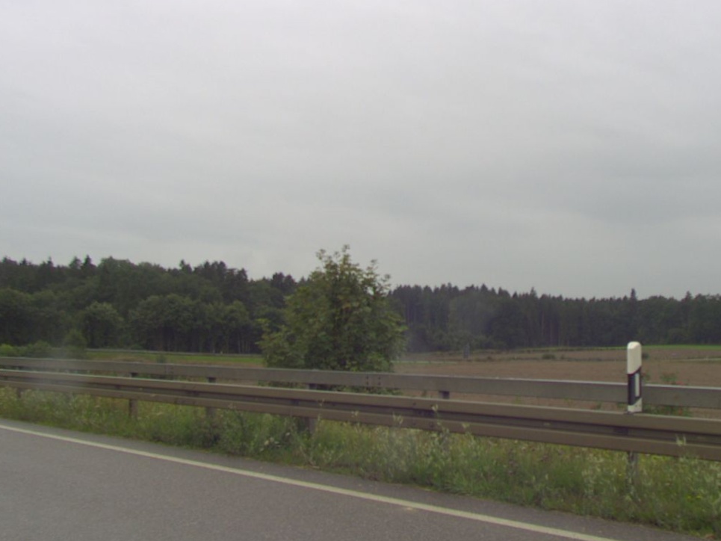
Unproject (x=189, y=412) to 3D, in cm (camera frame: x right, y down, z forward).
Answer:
(-253, 204, 1112)

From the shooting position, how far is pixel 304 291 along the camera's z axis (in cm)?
1613

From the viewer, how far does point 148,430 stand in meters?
9.81

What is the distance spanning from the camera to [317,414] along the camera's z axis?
27.0 feet

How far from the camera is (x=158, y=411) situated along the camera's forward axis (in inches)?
480

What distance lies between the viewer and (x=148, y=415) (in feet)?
35.7

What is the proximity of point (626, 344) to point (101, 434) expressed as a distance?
297 inches

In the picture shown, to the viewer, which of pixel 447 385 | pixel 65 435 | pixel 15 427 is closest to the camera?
pixel 447 385

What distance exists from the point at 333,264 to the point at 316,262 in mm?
450

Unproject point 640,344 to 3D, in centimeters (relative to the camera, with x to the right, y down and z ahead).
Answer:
(225, 57, 585)

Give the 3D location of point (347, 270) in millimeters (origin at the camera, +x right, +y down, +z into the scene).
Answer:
(-283, 16, 16072)

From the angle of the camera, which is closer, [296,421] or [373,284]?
[296,421]

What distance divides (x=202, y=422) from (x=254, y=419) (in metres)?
1.42

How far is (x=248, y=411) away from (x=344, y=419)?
1.63 m

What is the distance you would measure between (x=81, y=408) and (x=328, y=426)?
211 inches

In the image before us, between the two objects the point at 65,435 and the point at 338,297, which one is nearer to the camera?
the point at 65,435

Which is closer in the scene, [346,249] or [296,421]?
[296,421]

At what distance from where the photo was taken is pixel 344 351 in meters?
15.2

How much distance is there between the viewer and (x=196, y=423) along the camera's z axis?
9.13 meters

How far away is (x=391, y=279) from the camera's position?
53.1 ft

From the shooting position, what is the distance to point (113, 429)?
10961mm

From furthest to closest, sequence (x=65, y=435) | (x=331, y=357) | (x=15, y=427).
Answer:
(x=331, y=357), (x=15, y=427), (x=65, y=435)

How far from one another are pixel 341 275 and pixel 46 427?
6511 mm
